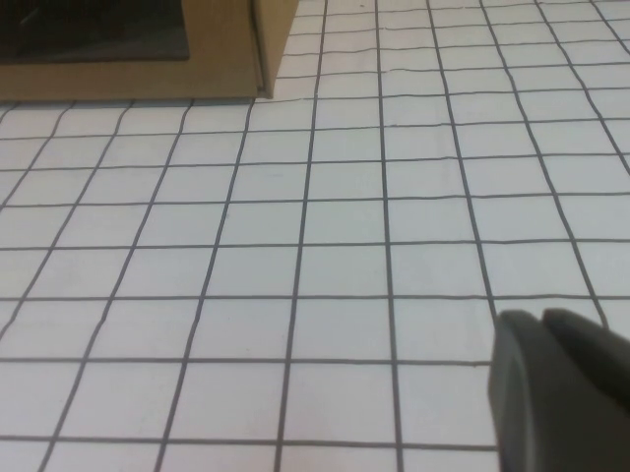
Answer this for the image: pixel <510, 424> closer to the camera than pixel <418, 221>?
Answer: yes
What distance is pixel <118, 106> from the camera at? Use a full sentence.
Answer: Pixel <118, 106> appears at a camera distance of 18.0 inches.
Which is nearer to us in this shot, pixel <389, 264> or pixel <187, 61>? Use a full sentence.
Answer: When pixel <389, 264> and pixel <187, 61> are compared by distance to the camera, the closer is pixel <389, 264>.
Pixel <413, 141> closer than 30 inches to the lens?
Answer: yes
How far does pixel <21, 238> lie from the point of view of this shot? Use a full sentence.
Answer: The depth at pixel <21, 238> is 13.8 inches.
